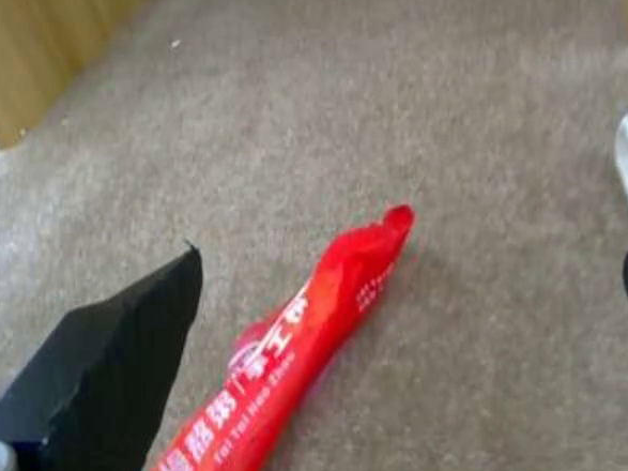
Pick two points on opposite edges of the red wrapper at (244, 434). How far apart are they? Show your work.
Actual size ≈ 4.1 cm
Opposite edges: (201, 407), (270, 451)
Size in the image = √((270 - 201)² + (451 - 407)²) = 82 px
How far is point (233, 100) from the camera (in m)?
0.573
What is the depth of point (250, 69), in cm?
60.4
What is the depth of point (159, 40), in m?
0.738
